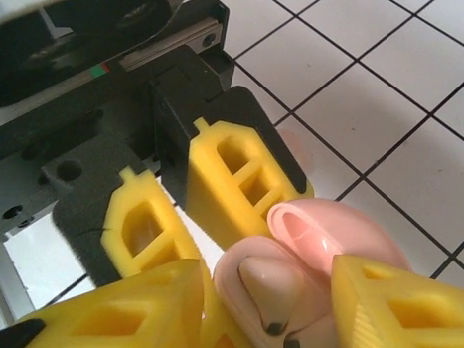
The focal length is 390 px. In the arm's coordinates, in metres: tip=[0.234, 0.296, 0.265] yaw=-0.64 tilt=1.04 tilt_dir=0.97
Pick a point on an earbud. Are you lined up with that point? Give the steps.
Earbud: at (273, 282)
Where the gripper would land if lowered straight down: (267, 282)
Gap right in the image ≈ 0.001 m
Gap up in the image ≈ 0.000 m
Image right, in the arm's axes = (cos(yaw), sin(yaw)) = (cos(-0.64), sin(-0.64)) = (0.802, -0.597)
Image up, in the arm's axes = (-sin(yaw), cos(yaw)) = (0.597, 0.802)
Move = gap right × image right + gap up × image up = 0.001 × (0.802, -0.597) + 0.000 × (0.597, 0.802) = (0.001, -0.001) m
New position = tip + move = (0.234, 0.296) + (0.001, -0.001) = (0.235, 0.295) m
Distance to move = √(0.001² + (-0.001)²) = 0.001 m
Lined up (within 0.02 m)? 0.001 < 0.02, so yes
